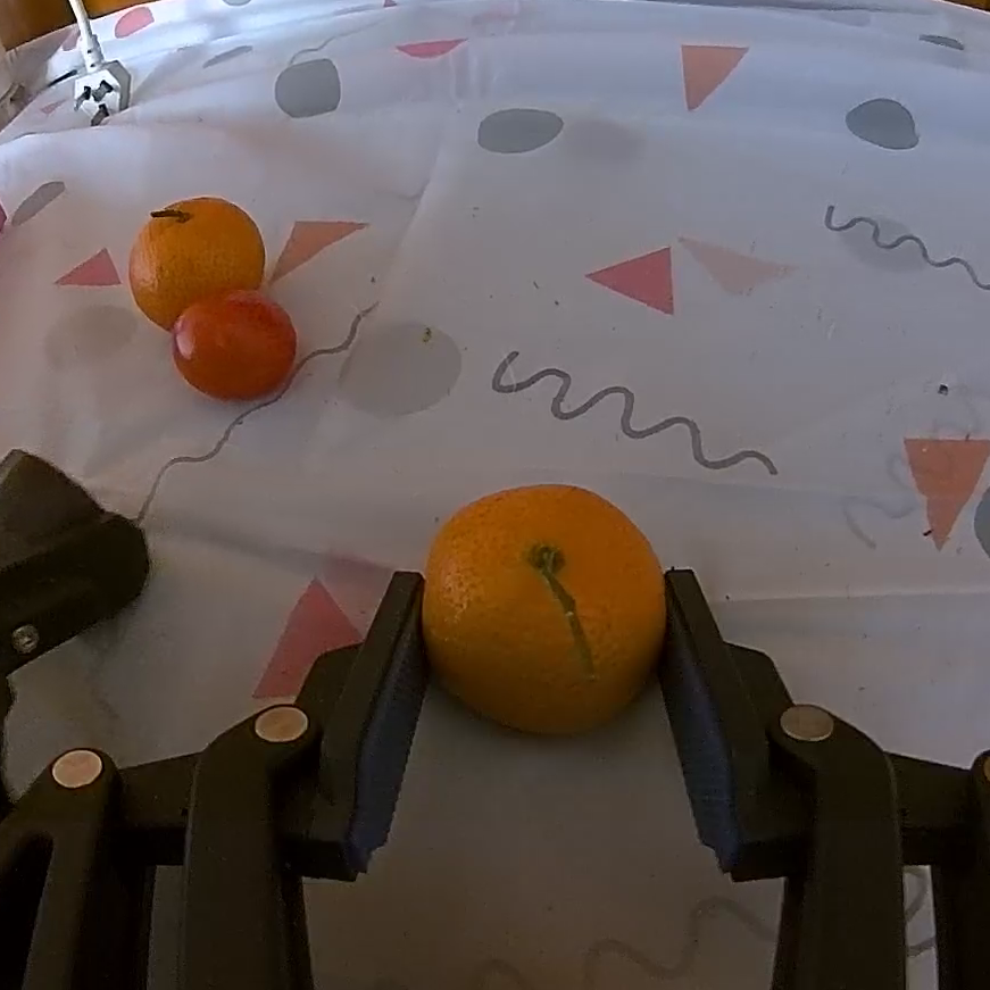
If the small red tomato at pixel (230, 342) were pushed toward the left edge of the photo, would it get horizontally farther from the orange at pixel (540, 583)? yes
If rows were numbered upward starting from the bottom edge, which of the orange at pixel (540, 583) or the small red tomato at pixel (230, 342) would be in a lower-numbered row? the orange
Would the small red tomato at pixel (230, 342) need a longer hook than the orange at pixel (540, 583) to pull it in to the camera? yes
